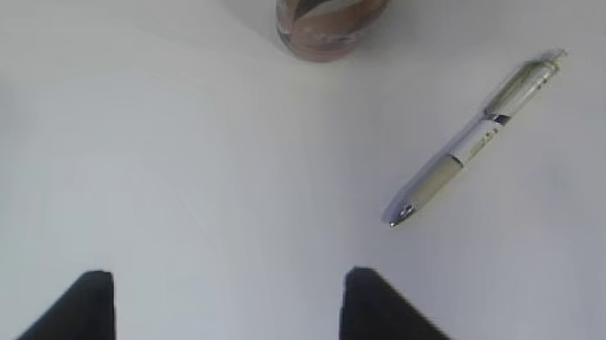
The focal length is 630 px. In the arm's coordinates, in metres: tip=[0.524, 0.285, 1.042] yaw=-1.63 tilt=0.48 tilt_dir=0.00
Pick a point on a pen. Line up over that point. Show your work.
Pen: at (535, 74)
Going straight down, the gripper lands at: (233, 247)
Gap right in the image ≈ 0.180 m
Gap up in the image ≈ 0.106 m
Image right, in the arm's axes = (cos(yaw), sin(yaw)) = (cos(-1.63), sin(-1.63)) = (-0.059, -0.998)
Image up, in the arm's axes = (-sin(yaw), cos(yaw)) = (0.998, -0.059)
Move = gap right × image right + gap up × image up = 0.180 × (-0.059, -0.998) + 0.106 × (0.998, -0.059) = (0.095, -0.186) m
Goal = tip + move = (0.524, 0.285) + (0.095, -0.186) = (0.619, 0.099) m
Distance to move = √(0.095² + (-0.186)²) = 0.209 m
Lined up already (within 0.02 m)? 0.209 ≥ 0.02, so no
